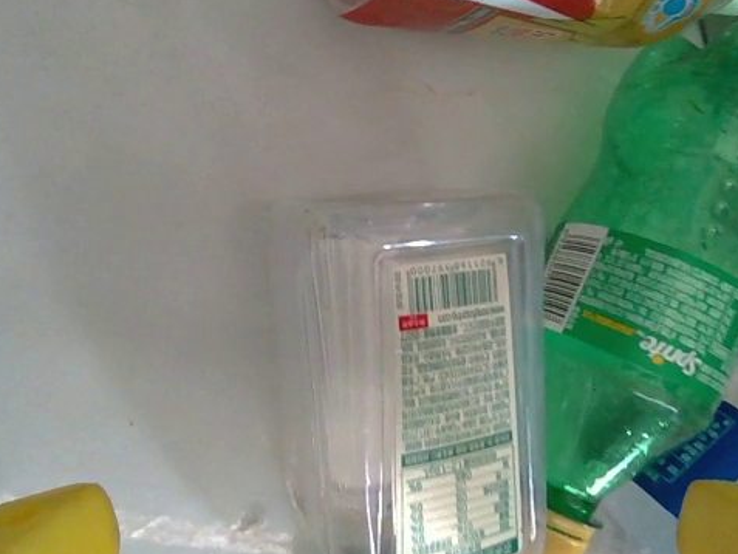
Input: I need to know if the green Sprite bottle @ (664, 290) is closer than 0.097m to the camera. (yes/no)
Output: no
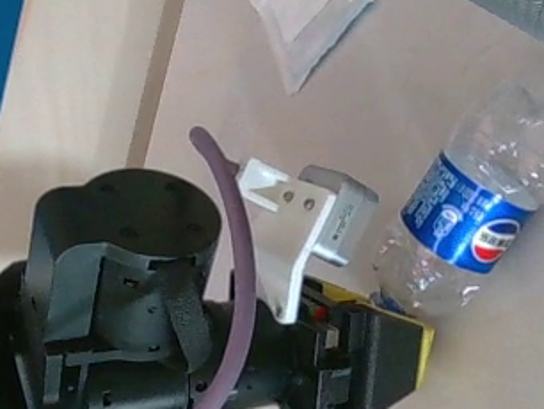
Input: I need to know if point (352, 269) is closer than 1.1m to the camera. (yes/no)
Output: yes
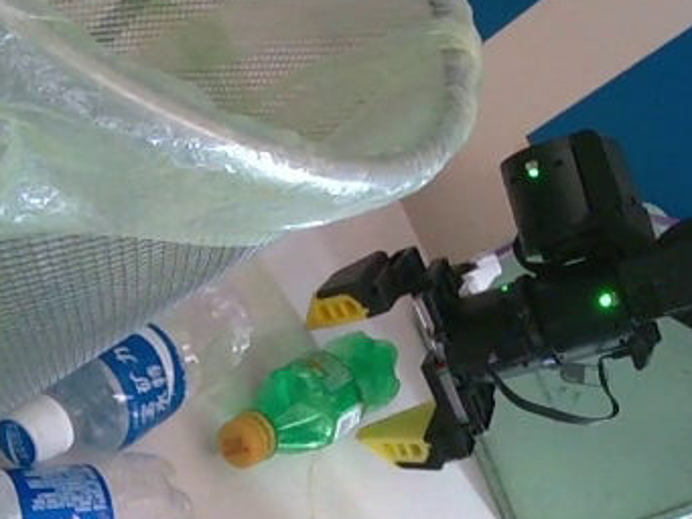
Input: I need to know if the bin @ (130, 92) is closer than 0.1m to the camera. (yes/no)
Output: no
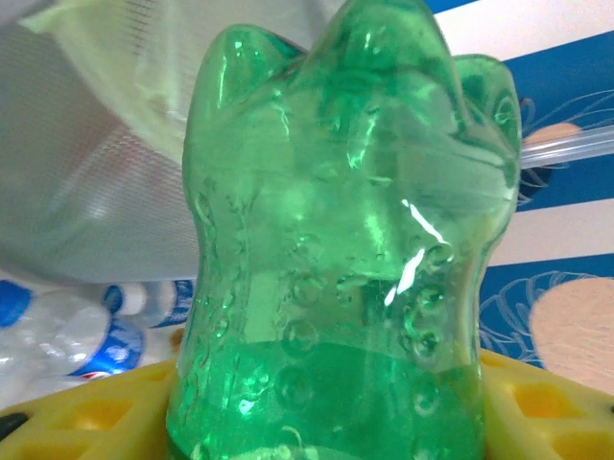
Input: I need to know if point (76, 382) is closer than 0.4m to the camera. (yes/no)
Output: yes
